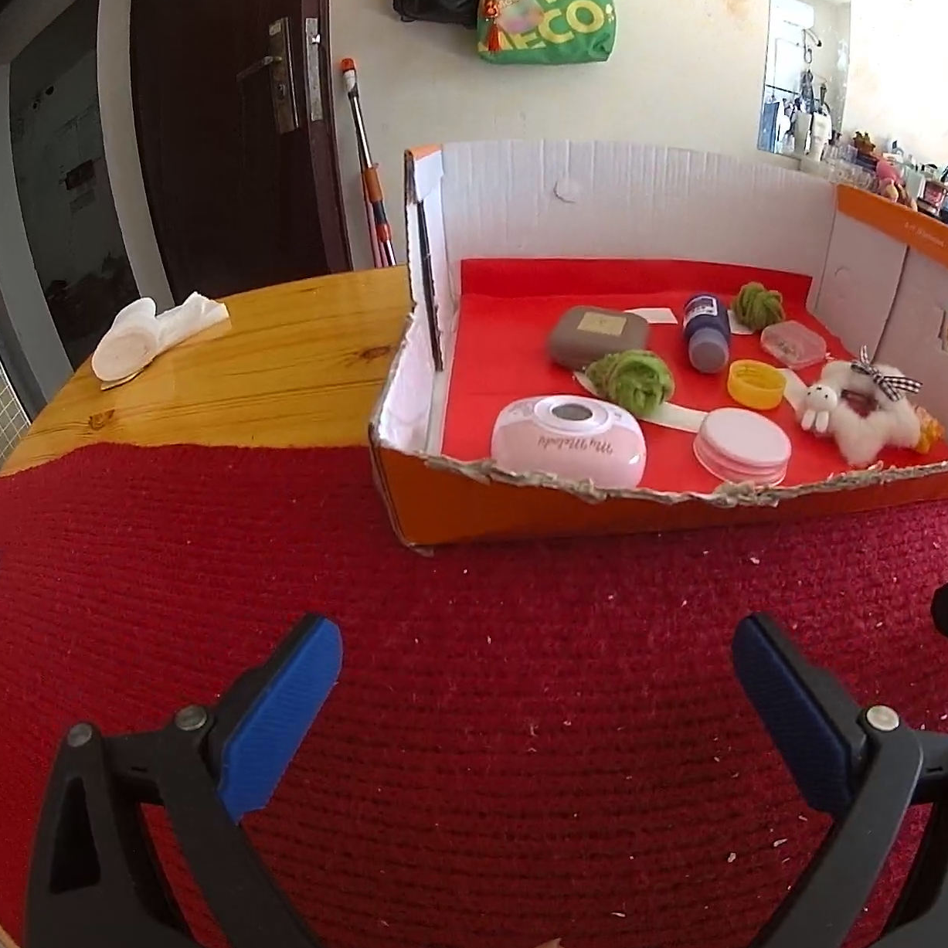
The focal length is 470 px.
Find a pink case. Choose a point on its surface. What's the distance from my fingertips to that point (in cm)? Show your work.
Where the fingertips would meet: at (534, 605), depth: about 13.1 cm
Pink case: at (562, 436), depth: about 14.2 cm
Ahead = object depth - fingertip depth = 14.2 - 13.1 = 1.1 cm
Right of the fingertips: about 0.8 cm
Down from the fingertips: about -4.9 cm
Straight-line distance = sqrt(ahead^2 + right^2 + down^2) = sqrt(1.1^2 + 0.8^2 + (-4.9)^2) = 5.1 cm
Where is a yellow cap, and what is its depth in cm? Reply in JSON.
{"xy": [756, 383], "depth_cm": 21.3}
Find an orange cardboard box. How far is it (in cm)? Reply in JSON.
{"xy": [884, 268], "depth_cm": 21.5}
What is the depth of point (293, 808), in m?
0.091
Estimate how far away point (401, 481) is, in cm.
12.9
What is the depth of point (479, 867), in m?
0.085
